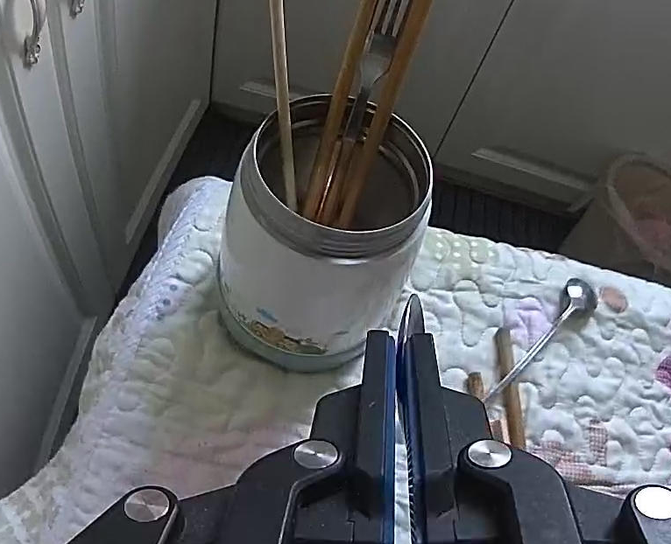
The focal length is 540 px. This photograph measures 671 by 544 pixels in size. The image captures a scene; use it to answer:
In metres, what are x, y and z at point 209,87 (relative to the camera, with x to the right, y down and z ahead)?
(-0.250, -0.351, 0.988)

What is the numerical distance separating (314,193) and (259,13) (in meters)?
0.695

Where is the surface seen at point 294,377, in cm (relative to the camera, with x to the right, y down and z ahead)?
(-2.4, 6.1, 30.7)

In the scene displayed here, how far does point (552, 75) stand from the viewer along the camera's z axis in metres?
0.814

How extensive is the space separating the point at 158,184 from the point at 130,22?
34.4 centimetres

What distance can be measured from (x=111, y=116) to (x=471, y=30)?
558mm

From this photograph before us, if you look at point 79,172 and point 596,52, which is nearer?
point 79,172

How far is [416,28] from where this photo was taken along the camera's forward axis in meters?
0.226

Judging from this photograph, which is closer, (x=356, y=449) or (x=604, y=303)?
(x=356, y=449)

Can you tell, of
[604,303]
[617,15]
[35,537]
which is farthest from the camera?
[617,15]

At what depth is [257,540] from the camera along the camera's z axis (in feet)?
0.217

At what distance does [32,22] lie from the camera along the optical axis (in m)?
0.330

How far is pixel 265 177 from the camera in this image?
0.807ft

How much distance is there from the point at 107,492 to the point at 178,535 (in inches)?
8.54

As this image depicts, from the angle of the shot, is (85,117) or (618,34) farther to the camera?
(618,34)

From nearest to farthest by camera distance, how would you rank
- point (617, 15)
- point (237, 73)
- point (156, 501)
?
point (156, 501) < point (617, 15) < point (237, 73)

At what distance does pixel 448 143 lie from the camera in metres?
1.001

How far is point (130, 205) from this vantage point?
74.1cm

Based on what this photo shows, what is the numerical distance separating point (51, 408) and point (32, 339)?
128 mm

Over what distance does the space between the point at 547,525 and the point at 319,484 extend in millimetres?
34

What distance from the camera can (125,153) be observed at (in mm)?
652

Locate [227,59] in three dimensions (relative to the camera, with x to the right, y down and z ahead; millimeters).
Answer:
(-204, -383, 919)

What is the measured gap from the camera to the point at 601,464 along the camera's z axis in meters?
0.308
